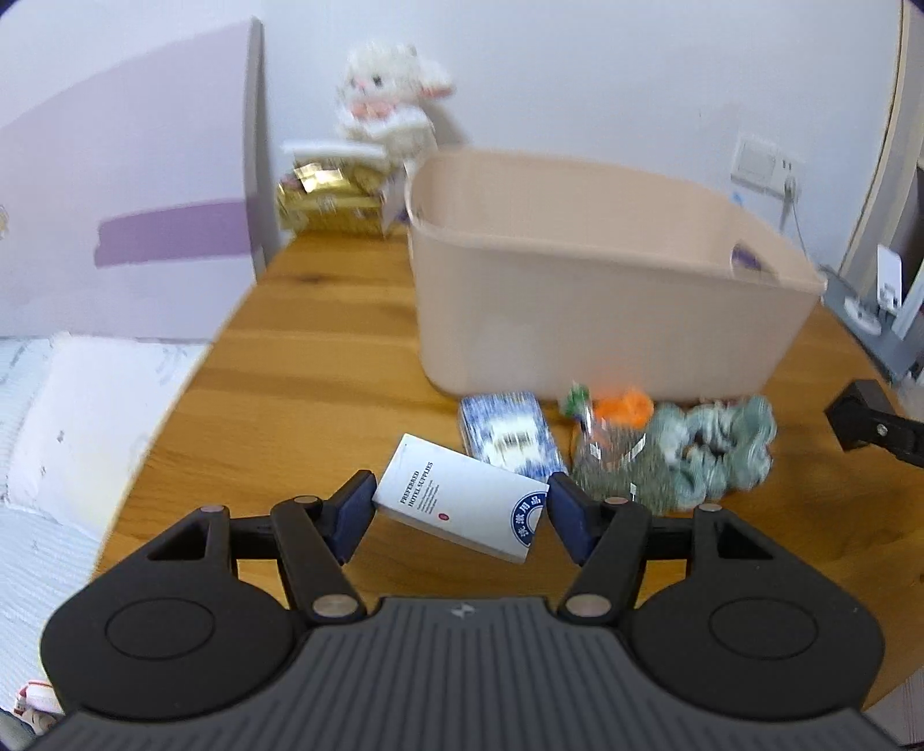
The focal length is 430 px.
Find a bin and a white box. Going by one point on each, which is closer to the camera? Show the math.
Bin: pixel (578, 312), depth ≈ 21.0 cm
White box: pixel (462, 498), depth ≈ 13.1 cm
Comparison: 13.1 < 21.0
Closer: white box
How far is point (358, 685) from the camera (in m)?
0.043
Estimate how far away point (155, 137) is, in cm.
46.6
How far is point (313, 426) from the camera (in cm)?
24.5
